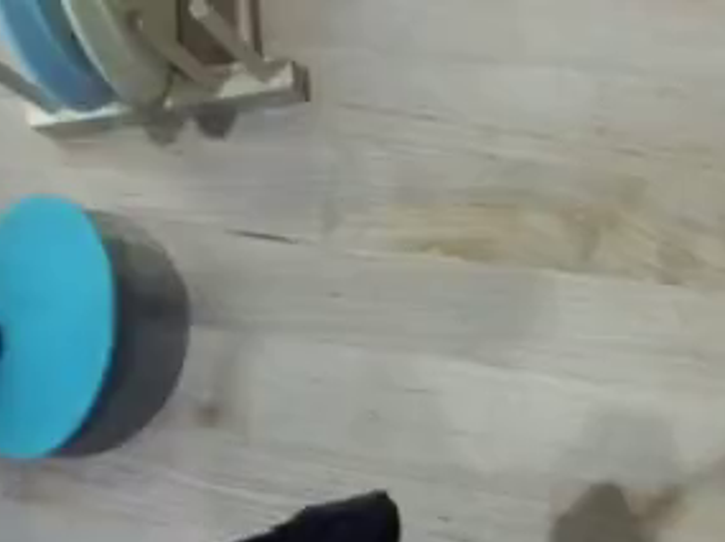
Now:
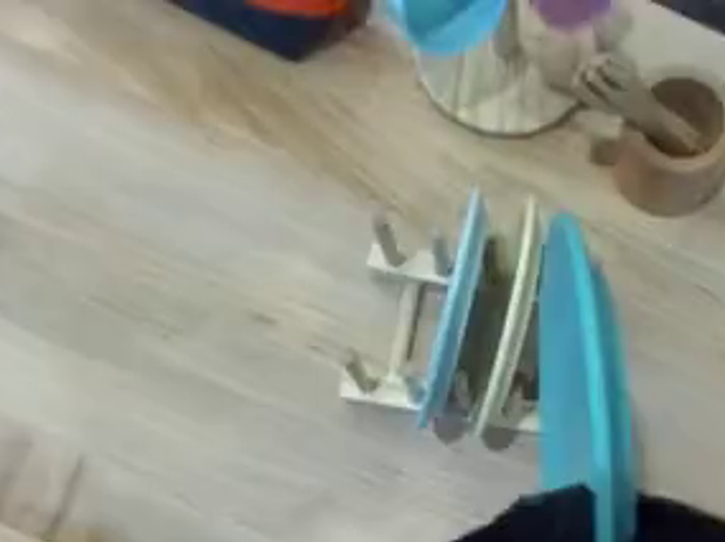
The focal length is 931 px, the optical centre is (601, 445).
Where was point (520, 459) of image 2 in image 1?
[247, 139]
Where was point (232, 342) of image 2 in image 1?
out of view
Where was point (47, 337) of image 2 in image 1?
out of view
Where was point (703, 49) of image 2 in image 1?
out of view
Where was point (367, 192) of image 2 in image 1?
out of view
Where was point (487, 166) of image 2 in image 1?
out of view
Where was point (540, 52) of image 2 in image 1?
out of view
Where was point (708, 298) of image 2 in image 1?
out of view
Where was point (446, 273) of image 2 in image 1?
out of view
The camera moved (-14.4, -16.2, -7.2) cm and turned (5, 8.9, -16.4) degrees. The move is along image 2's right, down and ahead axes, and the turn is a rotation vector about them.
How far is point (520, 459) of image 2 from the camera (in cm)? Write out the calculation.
Same point in image 1: (247, 139)
Lens distortion: small
Corrected for the turn = (247, 139) rotated by (-5, -8.9, 16.4) degrees = (182, 98)
Disparity in y = 98 - 459 = -361 px
Pixels from centre = 98 - 445 = -347 px
Depth = (focal length * move down - pixels from centre * move ahead) / disparity = (931 * (-16.2) - (-347) * (-7.2)) / (-361) = (-15082.2 - 2498.4) / (-361) = -17580.6 / (-361) = 48.7 cm
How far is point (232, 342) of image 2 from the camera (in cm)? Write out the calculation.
Same point in image 1: out of view, so can't triangulate
Depth ~ 48.1 cm
